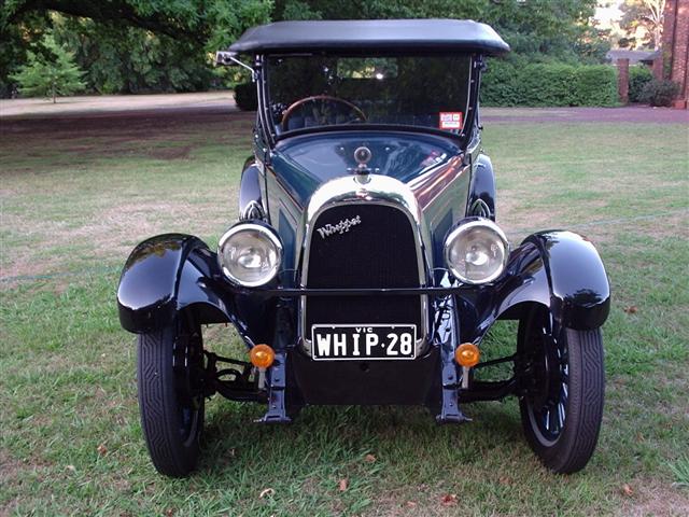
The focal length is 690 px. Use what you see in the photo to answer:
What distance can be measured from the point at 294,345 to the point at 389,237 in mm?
607

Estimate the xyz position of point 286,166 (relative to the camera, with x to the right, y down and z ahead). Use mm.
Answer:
(-301, -481, 3631)

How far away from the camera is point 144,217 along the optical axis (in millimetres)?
8430

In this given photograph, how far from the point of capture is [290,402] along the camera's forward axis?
9.73 ft

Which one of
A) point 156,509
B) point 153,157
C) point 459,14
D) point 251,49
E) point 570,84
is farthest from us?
point 570,84

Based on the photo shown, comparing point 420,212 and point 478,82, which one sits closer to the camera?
point 420,212

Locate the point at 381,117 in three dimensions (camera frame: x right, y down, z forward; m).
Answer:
(0.22, -0.82, 4.06)

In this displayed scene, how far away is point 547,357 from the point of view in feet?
10.1

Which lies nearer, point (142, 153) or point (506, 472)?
point (506, 472)

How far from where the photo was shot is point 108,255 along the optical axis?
21.7ft

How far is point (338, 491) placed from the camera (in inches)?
117

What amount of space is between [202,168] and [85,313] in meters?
7.87

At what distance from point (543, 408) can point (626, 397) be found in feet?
2.79

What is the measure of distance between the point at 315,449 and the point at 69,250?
178 inches

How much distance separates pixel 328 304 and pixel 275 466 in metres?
0.83

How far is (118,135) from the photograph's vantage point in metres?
18.8

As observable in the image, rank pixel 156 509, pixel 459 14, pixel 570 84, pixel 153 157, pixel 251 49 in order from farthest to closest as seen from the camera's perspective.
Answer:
pixel 570 84, pixel 459 14, pixel 153 157, pixel 251 49, pixel 156 509

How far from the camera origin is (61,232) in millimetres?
7711

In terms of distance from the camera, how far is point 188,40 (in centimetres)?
1633

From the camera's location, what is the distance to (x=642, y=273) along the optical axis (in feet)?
19.3

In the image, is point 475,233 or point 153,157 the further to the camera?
point 153,157

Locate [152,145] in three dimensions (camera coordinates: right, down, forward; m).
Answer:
(-4.52, -2.65, 16.36)

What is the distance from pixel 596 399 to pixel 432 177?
1.30 m
